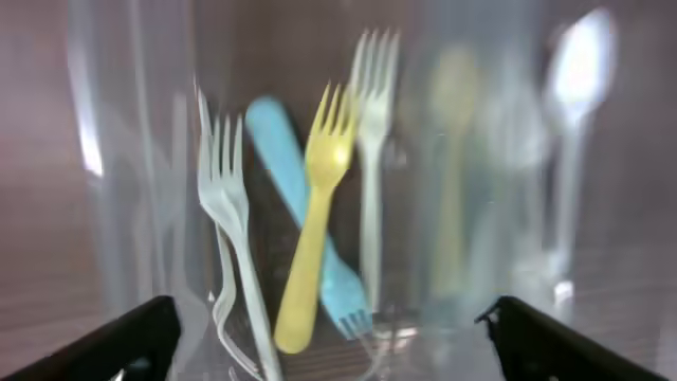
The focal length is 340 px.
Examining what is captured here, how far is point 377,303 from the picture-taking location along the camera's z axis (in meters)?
0.219

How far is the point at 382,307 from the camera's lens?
22.0cm

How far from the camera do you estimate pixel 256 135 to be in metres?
0.193

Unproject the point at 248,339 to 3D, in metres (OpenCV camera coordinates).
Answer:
(-0.056, 0.091, 0.210)

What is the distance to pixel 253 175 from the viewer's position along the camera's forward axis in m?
0.196

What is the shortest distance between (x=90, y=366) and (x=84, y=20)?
182 millimetres

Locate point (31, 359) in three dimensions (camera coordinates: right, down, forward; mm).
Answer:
(-174, 95, 193)

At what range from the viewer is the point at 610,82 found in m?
0.222

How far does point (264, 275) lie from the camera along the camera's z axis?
0.206 m

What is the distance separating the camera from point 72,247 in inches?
7.37

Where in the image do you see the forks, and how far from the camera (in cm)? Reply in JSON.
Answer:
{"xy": [314, 233], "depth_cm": 19.9}

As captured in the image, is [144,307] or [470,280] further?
[470,280]

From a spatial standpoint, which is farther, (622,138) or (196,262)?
(622,138)

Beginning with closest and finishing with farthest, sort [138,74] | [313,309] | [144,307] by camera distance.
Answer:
[144,307]
[138,74]
[313,309]

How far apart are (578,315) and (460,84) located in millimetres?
187

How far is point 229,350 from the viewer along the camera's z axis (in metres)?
0.209

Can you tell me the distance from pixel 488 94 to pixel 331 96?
0.317 ft

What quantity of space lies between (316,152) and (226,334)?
0.123 meters
